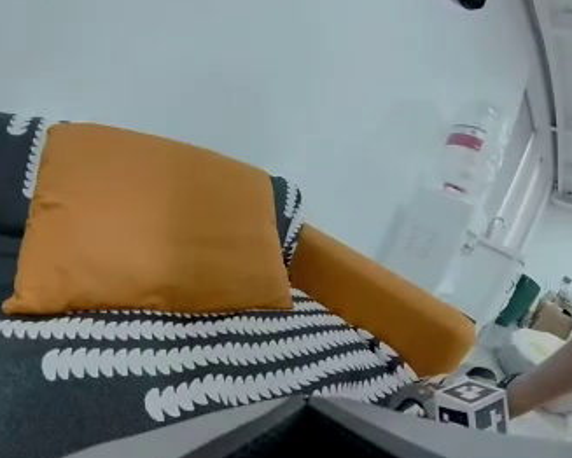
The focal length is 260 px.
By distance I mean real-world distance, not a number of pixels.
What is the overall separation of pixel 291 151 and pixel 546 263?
6.022 metres

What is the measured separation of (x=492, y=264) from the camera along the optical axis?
69.33 inches

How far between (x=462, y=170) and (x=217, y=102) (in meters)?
1.051

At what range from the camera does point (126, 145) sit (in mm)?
485

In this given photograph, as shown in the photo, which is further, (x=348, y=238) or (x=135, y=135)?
(x=348, y=238)

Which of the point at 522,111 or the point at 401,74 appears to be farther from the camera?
the point at 522,111

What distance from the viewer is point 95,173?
0.422 m

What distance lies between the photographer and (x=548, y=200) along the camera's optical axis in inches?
157.87

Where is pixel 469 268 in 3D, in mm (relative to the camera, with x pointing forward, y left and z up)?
(1895, -1534, -292)

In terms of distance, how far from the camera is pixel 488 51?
1.355m

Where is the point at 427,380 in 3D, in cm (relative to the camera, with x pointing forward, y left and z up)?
(31.7, -21.0, -22.1)

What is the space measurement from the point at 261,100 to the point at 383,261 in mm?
991

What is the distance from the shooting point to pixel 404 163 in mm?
1221

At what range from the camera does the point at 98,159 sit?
43.8 centimetres

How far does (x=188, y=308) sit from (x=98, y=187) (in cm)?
26.2

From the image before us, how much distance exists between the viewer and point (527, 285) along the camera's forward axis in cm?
248.9

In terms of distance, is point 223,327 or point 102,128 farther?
point 102,128
